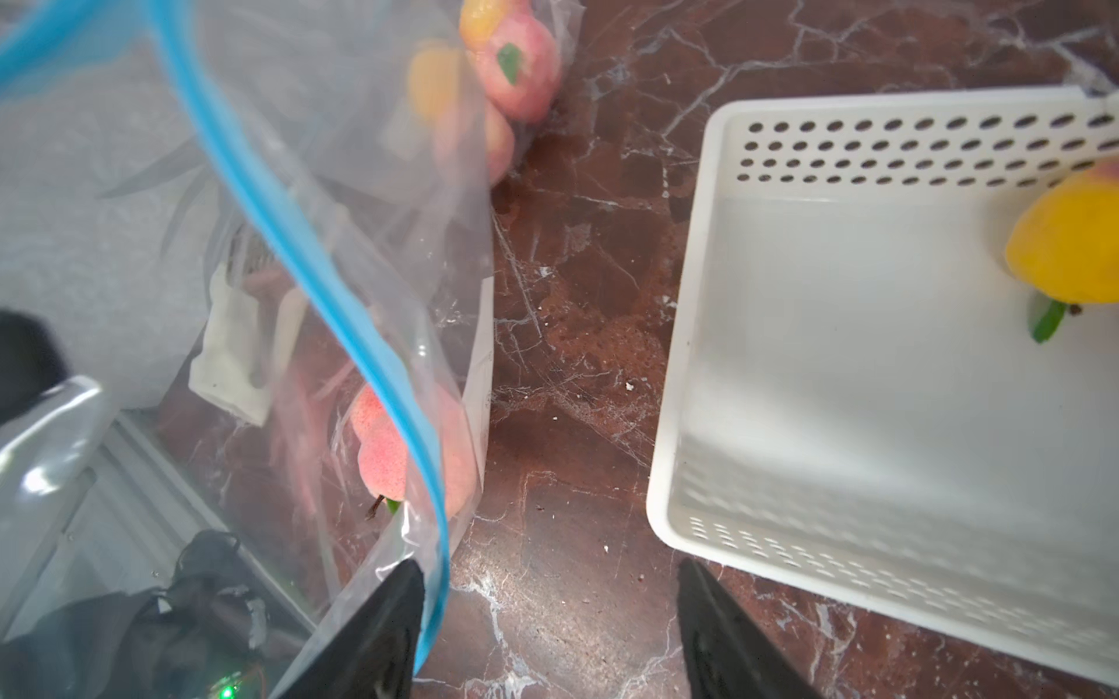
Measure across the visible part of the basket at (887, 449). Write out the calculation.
Actual size ≈ 25.6 cm
Opposite edges: (882, 95), (882, 613)
Apparent size = 613 − 95 = 518 px
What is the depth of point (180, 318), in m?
0.500
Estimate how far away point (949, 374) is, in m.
0.252
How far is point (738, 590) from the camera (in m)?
0.263
